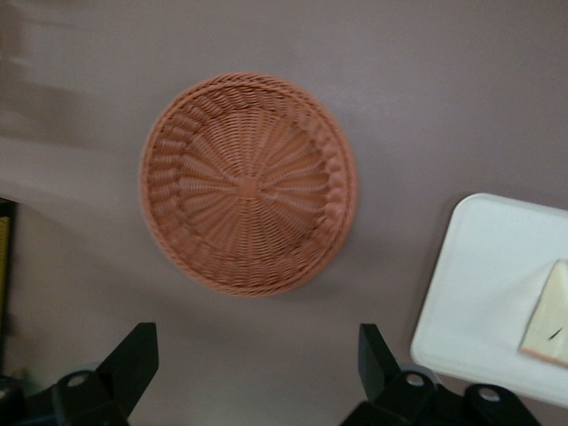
the tray at (479, 293) depth from viewpoint ... 48.2cm.
the basket at (248, 183) distance from the tray at (479, 293) ... 36.2cm.
the basket at (248, 183) depth value ... 48.9cm.
the sandwich at (548, 314) distance to camera ... 47.3cm.
camera range to pixel (504, 266) ... 47.2cm.
nearest to cam (pixel (229, 61)|pixel (162, 354)) ... Pixel (229, 61).
pixel (212, 267) distance from lens ... 49.6cm.
